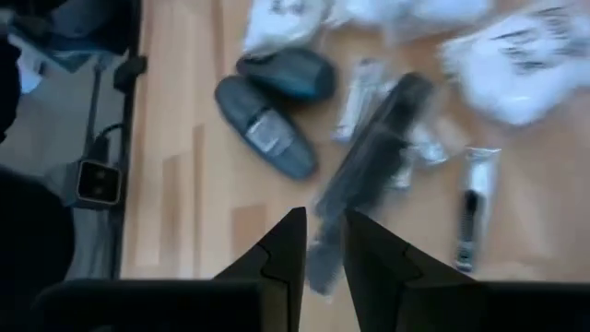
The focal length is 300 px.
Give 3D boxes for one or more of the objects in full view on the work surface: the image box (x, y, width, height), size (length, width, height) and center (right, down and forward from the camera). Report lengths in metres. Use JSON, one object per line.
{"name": "dark gray computer mouse", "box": [236, 48, 100, 53], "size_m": [0.096, 0.037, 0.043], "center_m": [-0.009, -0.075, 0.260]}
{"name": "dark gray computer mouse", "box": [215, 76, 102, 104], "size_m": [0.103, 0.037, 0.043], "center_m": [-0.022, -0.030, 0.251]}

